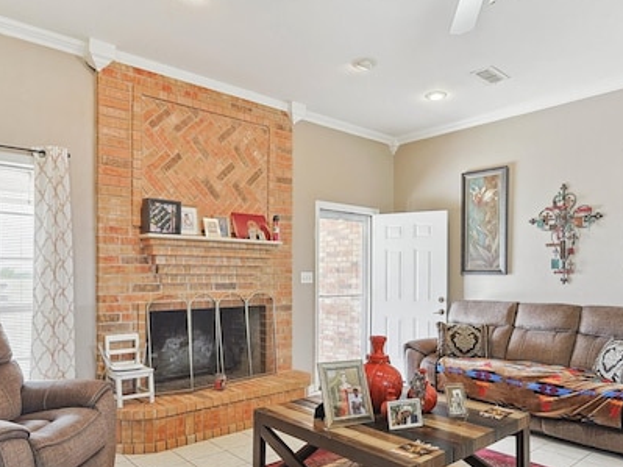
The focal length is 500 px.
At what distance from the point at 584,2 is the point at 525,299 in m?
2.56

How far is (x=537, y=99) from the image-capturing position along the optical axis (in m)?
4.53

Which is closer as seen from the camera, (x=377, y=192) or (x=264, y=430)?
(x=264, y=430)

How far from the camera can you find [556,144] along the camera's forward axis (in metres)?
4.48

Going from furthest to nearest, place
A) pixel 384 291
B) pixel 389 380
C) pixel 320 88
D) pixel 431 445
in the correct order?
pixel 384 291 > pixel 320 88 > pixel 389 380 > pixel 431 445

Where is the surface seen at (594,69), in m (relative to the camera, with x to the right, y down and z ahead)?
(2.16, -1.24, 3.88)

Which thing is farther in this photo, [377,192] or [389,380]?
[377,192]

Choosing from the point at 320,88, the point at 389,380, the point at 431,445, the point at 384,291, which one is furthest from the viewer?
the point at 384,291

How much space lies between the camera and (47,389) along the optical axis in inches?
106

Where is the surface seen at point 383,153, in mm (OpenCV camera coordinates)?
(831, -905, 5808)

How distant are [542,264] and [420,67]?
6.82 ft

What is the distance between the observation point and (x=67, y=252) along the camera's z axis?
3352mm

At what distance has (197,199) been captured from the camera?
4.12m

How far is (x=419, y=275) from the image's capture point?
16.8 feet

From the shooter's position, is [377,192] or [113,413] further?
[377,192]

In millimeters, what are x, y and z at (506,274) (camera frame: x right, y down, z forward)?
(1871, 395, 4713)

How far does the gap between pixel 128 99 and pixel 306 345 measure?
2687mm

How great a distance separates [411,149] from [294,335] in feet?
8.30

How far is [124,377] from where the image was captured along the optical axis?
10.9ft

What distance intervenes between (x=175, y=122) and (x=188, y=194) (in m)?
0.57

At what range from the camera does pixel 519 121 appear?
4753mm

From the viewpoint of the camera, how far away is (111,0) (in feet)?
9.99

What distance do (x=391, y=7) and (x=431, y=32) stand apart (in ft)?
1.42
